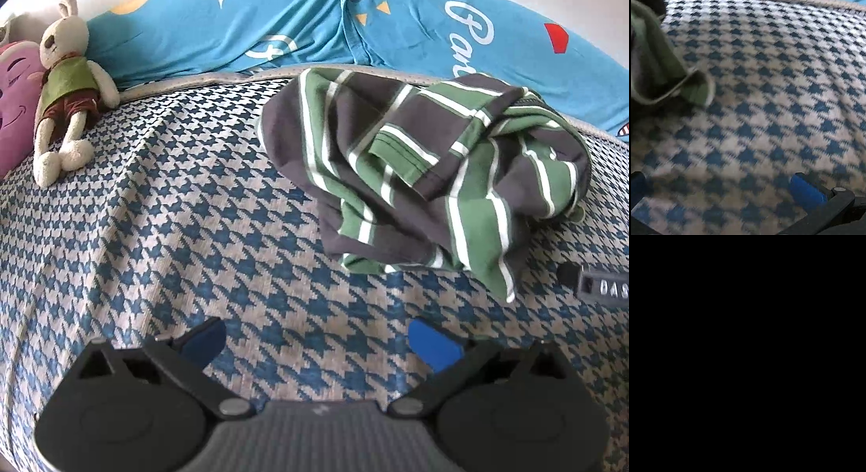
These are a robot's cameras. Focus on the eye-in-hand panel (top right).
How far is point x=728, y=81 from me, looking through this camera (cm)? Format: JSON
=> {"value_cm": 23.8}
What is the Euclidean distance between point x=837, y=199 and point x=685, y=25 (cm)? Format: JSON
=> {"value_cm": 28.1}
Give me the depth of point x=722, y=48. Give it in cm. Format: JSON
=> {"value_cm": 26.5}
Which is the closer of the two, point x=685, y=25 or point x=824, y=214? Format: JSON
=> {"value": "point x=824, y=214"}
